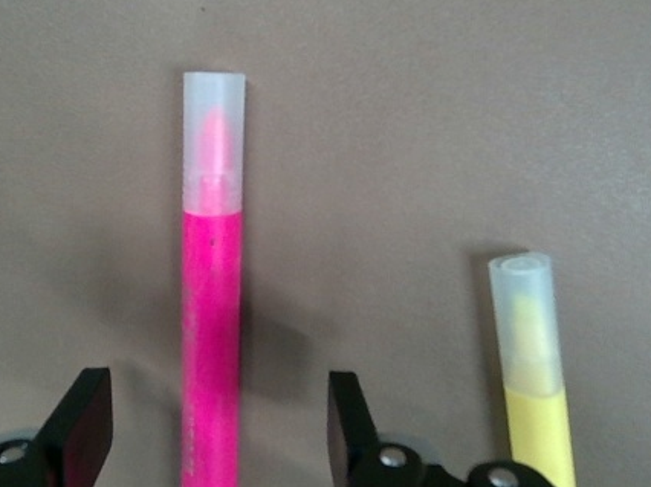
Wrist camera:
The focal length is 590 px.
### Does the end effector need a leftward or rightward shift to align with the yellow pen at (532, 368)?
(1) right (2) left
(1) right

